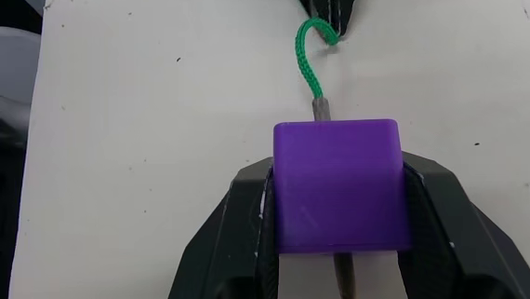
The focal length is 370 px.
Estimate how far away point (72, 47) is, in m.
0.134
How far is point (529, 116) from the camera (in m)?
0.108
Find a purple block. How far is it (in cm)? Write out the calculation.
Position in the image: (341, 186)
Endpoints: (337, 121), (343, 252)
Span in the image = √((343 − 337)² + (252 − 121)²) = 131 px
Actual span ≈ 2.9 cm
Depth = focal length × actual span / span in the image = 370 × 2.9 / 131 = 8.2 cm
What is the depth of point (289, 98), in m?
0.117
